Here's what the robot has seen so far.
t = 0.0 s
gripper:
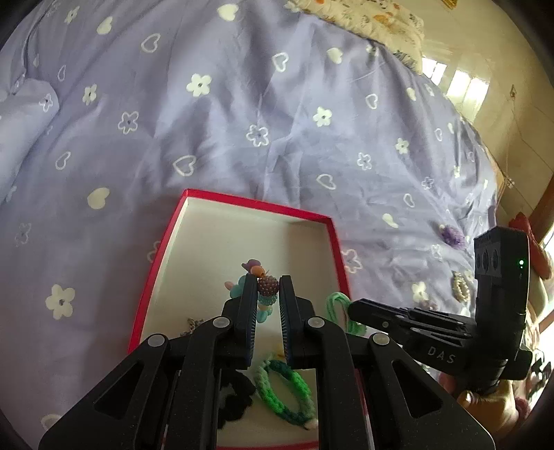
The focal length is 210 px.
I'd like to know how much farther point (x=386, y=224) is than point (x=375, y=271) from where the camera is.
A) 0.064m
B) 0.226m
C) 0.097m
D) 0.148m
A
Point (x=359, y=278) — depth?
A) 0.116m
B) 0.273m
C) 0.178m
B
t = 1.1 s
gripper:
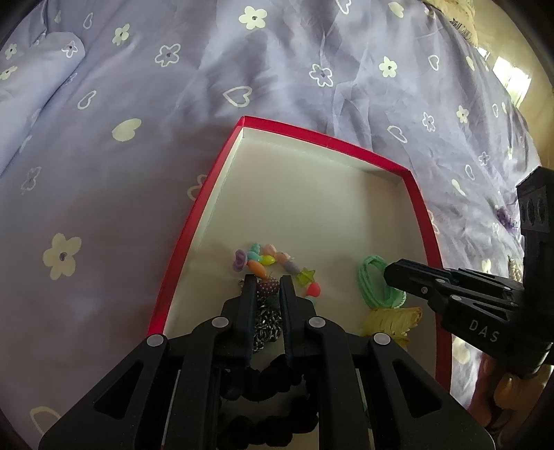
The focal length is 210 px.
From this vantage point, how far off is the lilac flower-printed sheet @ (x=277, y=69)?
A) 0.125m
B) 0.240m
B
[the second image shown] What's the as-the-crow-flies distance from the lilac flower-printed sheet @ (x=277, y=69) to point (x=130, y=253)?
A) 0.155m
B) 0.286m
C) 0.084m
B
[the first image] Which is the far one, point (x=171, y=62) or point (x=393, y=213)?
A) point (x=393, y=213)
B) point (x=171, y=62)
A
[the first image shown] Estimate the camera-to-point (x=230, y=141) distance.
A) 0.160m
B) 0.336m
B
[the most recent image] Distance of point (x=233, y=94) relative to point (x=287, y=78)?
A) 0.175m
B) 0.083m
B
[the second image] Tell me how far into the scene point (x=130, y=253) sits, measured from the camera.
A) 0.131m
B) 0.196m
A
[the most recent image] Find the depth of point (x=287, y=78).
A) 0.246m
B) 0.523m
A
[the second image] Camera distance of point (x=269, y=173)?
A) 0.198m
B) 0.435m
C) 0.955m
A
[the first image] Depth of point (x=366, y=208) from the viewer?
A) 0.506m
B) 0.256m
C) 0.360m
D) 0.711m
C
